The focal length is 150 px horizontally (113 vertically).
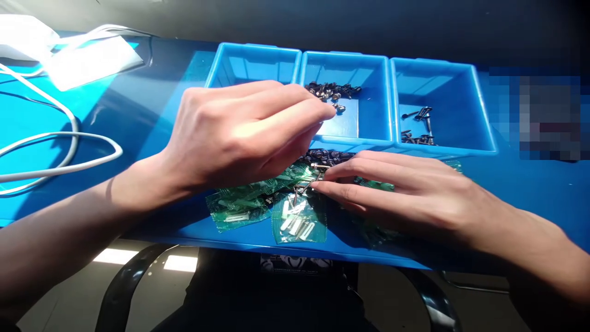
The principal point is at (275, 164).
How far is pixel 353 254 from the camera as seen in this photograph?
15.6cm

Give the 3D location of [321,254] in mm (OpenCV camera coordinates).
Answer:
(49, 128, 155)

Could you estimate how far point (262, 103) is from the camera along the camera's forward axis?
7.3 centimetres

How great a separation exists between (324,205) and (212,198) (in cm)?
12.6

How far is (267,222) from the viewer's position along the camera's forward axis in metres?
0.16

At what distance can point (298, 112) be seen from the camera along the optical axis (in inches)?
2.89

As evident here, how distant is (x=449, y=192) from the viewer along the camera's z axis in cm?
8.4

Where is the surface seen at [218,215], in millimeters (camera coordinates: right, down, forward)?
(-62, 74, 159)

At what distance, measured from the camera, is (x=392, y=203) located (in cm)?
9.3

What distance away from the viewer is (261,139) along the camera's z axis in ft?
0.22

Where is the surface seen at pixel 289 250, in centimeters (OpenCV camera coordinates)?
(1.5, 12.1, 15.4)

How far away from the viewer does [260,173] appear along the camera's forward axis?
0.11 m

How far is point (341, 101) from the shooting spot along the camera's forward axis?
20.6cm
